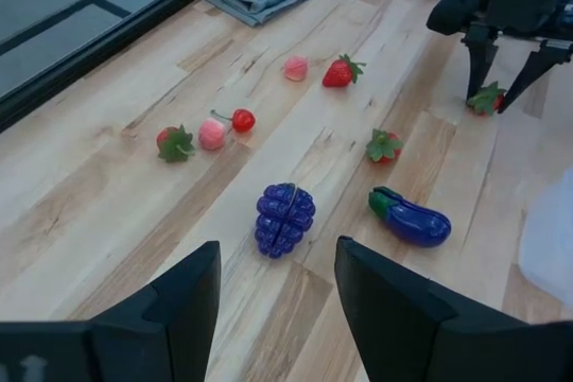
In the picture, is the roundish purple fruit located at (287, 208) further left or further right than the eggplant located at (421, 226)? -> left
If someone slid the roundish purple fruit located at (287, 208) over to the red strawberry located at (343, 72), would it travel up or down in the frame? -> up
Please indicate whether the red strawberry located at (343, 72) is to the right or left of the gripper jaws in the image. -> right
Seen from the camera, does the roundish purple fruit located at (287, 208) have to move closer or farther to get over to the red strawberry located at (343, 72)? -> farther
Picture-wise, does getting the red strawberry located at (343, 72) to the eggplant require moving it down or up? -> down
